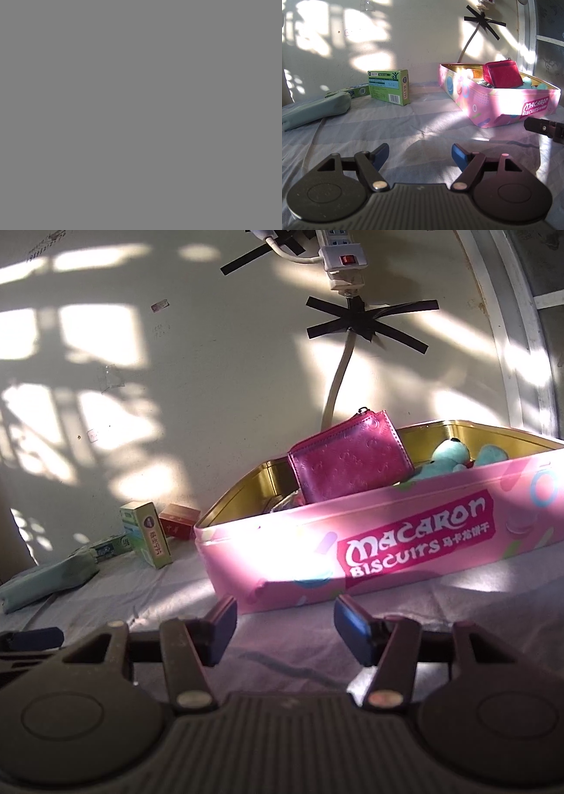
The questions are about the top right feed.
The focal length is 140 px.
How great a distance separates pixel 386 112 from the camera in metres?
0.286

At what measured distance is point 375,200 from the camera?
4.9 cm

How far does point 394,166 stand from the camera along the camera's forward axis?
6.35 inches

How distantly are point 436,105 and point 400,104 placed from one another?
0.084 m

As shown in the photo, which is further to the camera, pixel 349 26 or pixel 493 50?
pixel 493 50

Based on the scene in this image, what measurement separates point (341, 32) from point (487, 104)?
486 mm

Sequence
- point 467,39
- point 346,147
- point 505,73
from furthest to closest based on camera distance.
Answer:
point 467,39
point 505,73
point 346,147

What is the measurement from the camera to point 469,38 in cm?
45.4

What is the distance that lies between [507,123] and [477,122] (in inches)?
2.61

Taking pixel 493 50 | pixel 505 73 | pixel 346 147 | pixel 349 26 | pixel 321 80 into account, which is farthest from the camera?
pixel 493 50

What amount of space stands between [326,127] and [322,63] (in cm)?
30.1

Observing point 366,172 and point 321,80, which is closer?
point 366,172

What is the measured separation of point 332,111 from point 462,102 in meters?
0.289

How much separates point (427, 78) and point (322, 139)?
0.406 m

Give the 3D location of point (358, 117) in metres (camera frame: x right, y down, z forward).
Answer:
(-0.138, 0.005, 0.270)

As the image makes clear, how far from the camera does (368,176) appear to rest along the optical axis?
2.59 inches

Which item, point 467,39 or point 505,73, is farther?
point 467,39

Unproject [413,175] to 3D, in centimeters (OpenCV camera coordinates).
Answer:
(-1.1, 7.2, 14.9)

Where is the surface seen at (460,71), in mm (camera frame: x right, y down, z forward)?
(140, -163, 481)

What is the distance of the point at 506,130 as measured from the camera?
0.213 meters

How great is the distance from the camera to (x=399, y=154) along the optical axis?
18.0 cm

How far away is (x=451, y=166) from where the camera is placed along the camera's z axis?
0.519 feet

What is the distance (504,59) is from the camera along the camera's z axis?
52.9 cm
